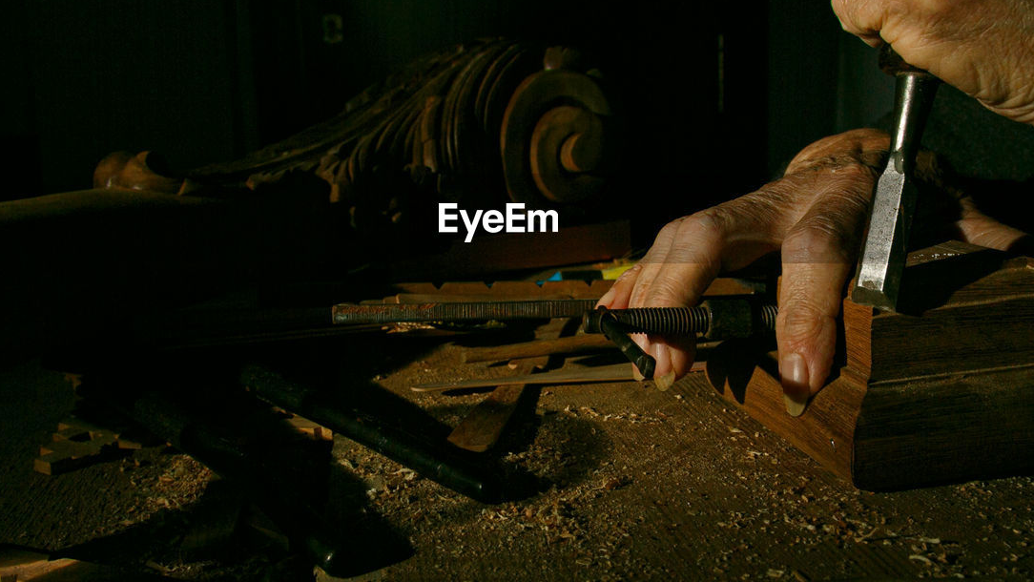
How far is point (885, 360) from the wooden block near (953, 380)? Best guess: 42 mm.
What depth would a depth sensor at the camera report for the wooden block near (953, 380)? 458 mm or so.
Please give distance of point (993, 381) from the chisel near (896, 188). ~119 mm
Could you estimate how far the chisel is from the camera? Around 440 mm.
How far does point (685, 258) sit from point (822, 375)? Straight line: 104 mm.
